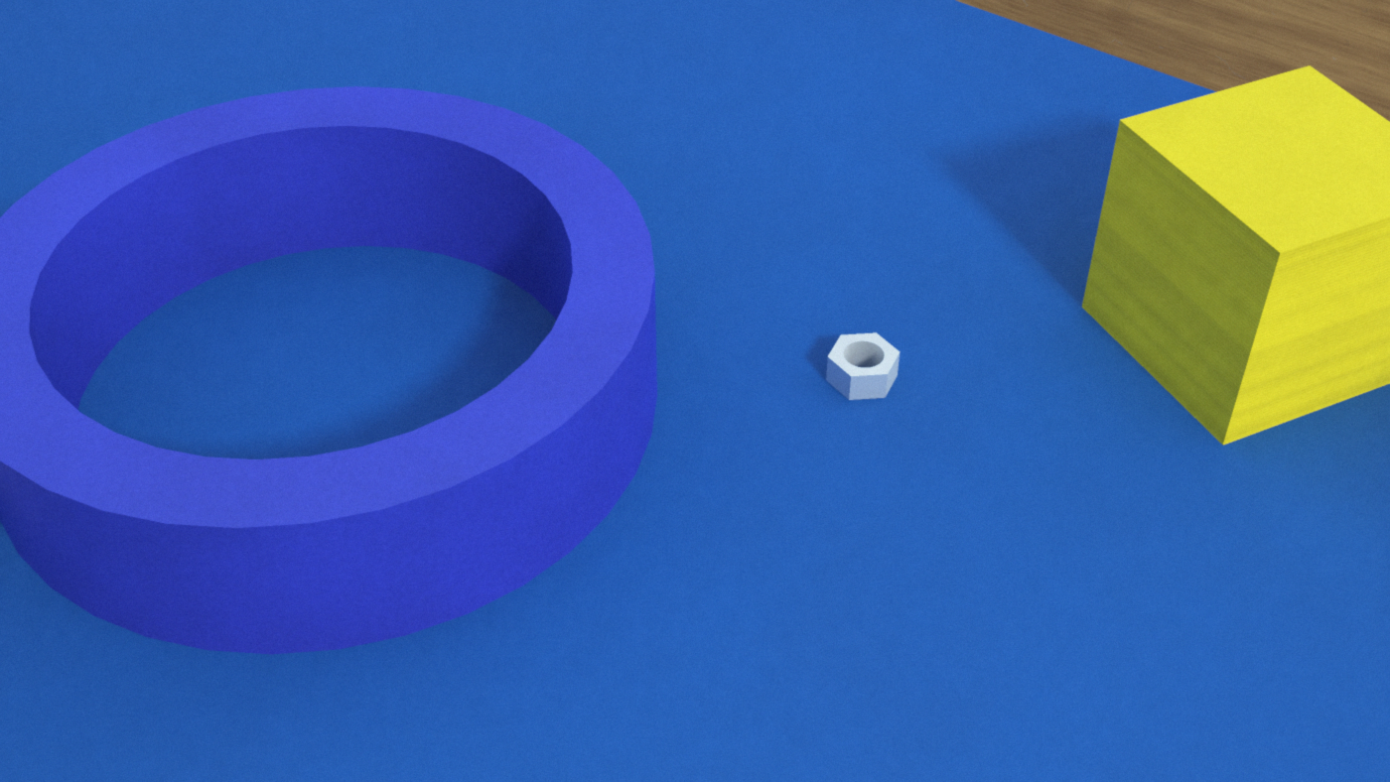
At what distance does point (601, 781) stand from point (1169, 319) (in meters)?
0.111

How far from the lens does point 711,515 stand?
0.771 ft

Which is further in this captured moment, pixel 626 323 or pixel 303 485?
pixel 626 323

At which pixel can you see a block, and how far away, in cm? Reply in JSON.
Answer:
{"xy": [1250, 250], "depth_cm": 22.7}

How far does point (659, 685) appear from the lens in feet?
0.698

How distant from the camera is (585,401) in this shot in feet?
0.712

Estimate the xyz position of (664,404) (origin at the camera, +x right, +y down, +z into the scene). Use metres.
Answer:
(-0.005, 0.002, 0.252)

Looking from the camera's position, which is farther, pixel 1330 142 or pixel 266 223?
pixel 266 223

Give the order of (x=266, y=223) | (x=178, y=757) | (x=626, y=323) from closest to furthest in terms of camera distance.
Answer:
(x=178, y=757) → (x=626, y=323) → (x=266, y=223)

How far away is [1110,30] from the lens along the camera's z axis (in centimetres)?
74.0

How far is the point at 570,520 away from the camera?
0.226m

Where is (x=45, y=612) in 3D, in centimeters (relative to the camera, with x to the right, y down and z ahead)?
(-8.7, 3.0, 22.1)

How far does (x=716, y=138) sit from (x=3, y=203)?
0.127 m

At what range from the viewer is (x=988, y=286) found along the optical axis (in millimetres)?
273

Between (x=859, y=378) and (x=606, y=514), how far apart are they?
0.045 metres

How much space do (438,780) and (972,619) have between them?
0.238 ft

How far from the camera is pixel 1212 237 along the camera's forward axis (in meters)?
0.234

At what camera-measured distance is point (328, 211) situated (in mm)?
276
